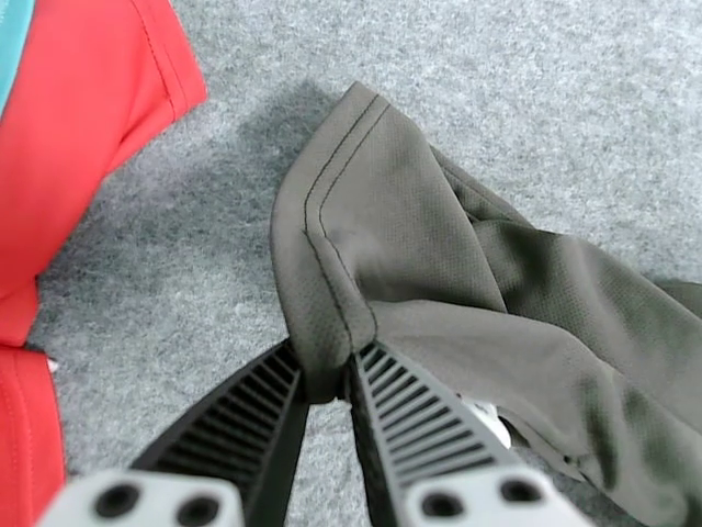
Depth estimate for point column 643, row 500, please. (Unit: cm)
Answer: 19.9 centimetres
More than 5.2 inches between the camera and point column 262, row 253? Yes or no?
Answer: yes
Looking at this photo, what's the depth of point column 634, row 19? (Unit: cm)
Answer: 25.2 centimetres
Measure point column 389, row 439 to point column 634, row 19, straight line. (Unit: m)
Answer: 0.265 metres
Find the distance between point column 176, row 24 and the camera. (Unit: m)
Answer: 0.210 metres
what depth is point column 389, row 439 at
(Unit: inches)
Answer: 3.4 inches
